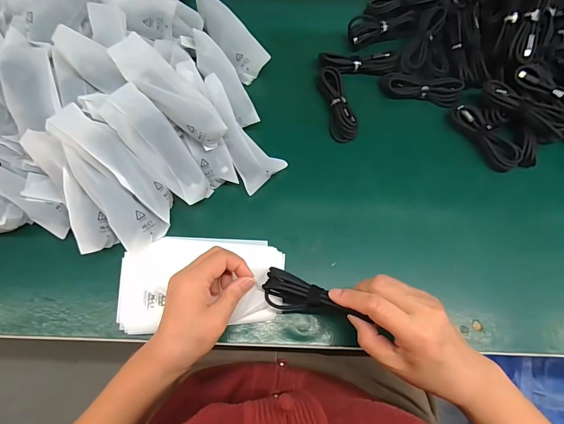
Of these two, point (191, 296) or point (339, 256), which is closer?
point (191, 296)

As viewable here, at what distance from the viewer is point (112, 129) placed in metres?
0.373

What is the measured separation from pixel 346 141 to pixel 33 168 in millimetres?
391

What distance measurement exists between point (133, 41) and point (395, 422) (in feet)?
1.415

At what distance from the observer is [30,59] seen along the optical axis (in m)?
0.357

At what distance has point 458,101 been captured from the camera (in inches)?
19.37

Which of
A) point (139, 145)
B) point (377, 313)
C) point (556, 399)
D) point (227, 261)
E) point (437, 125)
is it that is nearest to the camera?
point (377, 313)

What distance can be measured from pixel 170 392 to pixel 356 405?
26.3 cm

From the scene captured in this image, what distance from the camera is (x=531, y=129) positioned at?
449 millimetres

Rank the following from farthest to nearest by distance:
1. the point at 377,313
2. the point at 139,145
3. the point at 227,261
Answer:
1. the point at 139,145
2. the point at 227,261
3. the point at 377,313

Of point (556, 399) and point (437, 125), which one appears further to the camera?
point (556, 399)

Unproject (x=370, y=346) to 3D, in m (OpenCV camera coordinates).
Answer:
(0.078, 0.120, 0.296)

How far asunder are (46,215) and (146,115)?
0.162m

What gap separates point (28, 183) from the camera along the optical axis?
0.371 m

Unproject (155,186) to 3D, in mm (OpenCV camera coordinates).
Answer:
(-149, -29, 378)

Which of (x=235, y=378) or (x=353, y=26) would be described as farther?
(x=353, y=26)

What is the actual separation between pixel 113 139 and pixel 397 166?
1.181ft

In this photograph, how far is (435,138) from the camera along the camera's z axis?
0.465m

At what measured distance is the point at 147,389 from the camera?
275mm

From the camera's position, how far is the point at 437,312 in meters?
0.280

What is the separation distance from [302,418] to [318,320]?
0.152 metres

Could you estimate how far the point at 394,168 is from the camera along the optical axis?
45.9cm

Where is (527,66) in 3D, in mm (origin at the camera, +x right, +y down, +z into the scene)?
(329, -195, 472)
